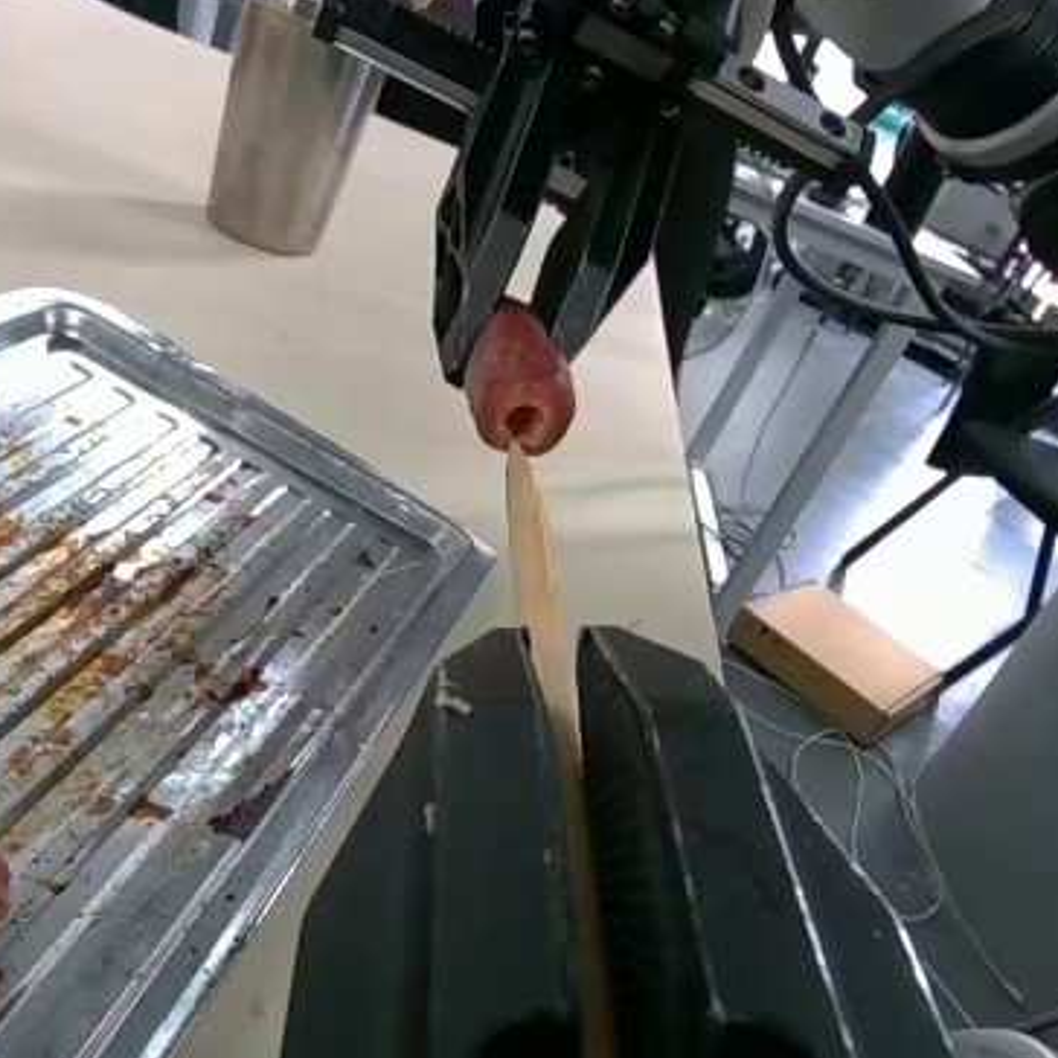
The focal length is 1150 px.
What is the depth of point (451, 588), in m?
0.288
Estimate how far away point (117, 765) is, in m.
0.204
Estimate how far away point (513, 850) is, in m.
0.065
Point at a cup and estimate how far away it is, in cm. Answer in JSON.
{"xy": [292, 120], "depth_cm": 43.7}
